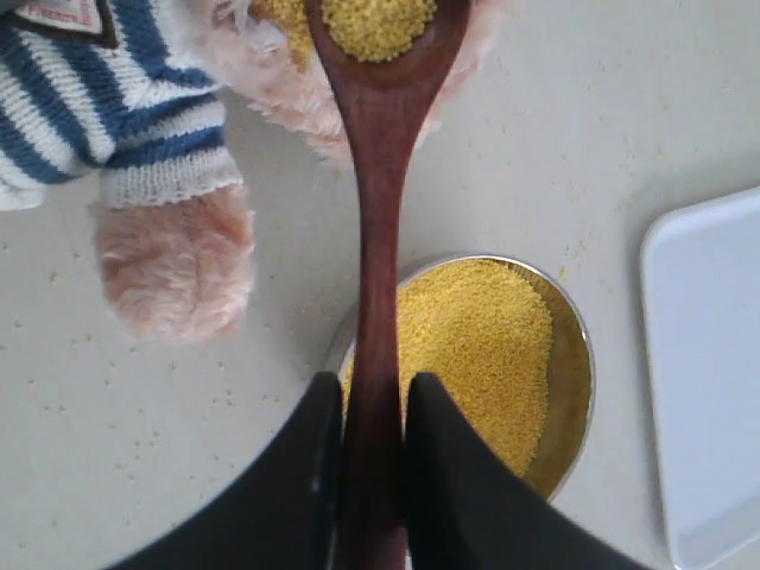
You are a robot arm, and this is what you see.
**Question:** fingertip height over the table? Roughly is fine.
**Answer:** The fingertips are 7 in off the table.

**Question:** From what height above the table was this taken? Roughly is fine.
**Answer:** The camera is 11 in above the table.

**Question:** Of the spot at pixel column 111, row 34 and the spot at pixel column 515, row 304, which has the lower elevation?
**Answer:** Of the spot at pixel column 111, row 34 and the spot at pixel column 515, row 304, the spot at pixel column 515, row 304 is lower.

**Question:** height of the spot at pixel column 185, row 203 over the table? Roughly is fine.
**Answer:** Relative to the table, the height of the spot at pixel column 185, row 203 is 4 in.

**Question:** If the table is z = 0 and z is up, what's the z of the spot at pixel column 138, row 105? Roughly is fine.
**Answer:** The spot at pixel column 138, row 105 is 4 in above the table.

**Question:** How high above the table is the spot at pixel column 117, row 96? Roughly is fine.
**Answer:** Measured up from the table, the spot at pixel column 117, row 96 is at 4 in.

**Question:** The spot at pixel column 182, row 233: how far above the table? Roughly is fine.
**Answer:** Relative to the table, the height of the spot at pixel column 182, row 233 is 4 in.

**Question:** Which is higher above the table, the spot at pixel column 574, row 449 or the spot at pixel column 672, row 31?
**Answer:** Of the spot at pixel column 574, row 449 and the spot at pixel column 672, row 31, the spot at pixel column 574, row 449 is higher.

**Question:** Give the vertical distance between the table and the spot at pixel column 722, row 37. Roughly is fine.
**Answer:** The spot at pixel column 722, row 37 is 0 in above the table.

